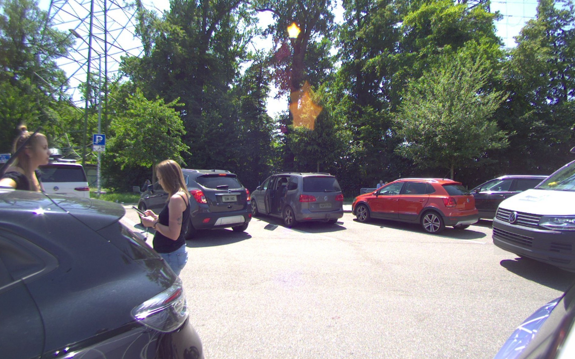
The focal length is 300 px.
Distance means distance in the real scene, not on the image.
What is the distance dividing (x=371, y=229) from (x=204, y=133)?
20.6m

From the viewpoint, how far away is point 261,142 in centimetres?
2769

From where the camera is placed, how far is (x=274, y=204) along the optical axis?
33.2ft

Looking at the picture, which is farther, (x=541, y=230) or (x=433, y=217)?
(x=433, y=217)

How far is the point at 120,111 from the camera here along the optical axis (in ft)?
96.4

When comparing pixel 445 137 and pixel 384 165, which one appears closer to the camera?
pixel 445 137

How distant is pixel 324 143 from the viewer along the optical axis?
18225mm

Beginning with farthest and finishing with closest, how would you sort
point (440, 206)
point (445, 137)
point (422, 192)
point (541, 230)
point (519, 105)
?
point (519, 105) > point (445, 137) > point (422, 192) > point (440, 206) > point (541, 230)

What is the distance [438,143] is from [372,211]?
10.2 m

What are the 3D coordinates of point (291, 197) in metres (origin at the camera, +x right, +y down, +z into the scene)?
(0.10, 0.54, 9.23)

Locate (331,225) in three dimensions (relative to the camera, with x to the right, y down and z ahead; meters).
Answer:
(1.35, 1.36, 9.45)

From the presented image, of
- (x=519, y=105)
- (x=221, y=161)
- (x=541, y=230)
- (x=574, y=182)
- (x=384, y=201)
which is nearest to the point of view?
(x=541, y=230)

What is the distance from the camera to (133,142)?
17.3 meters

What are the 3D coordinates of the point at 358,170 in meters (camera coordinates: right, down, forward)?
(5.96, -0.74, 25.68)

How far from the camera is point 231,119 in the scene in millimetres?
28367

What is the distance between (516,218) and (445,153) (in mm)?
13405

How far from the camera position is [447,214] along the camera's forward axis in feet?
26.1

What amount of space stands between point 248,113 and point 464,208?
2082 centimetres

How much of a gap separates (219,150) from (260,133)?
14.5 feet

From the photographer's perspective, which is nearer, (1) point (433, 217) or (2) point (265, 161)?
(1) point (433, 217)

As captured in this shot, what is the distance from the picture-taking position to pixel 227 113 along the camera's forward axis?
2869 centimetres

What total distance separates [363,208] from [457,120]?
9.41 m

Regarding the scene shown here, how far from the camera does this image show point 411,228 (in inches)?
352
